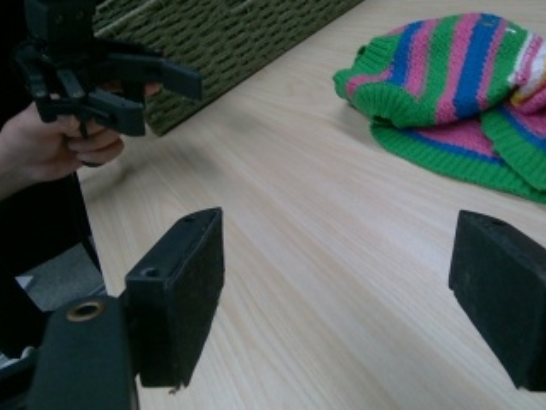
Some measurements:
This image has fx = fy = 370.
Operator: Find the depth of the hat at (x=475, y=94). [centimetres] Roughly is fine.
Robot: Approx. 22 centimeters.
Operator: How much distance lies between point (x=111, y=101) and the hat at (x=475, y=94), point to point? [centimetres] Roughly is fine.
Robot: Approx. 24 centimeters.
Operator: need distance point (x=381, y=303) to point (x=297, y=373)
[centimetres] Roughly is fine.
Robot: Approx. 5 centimeters.
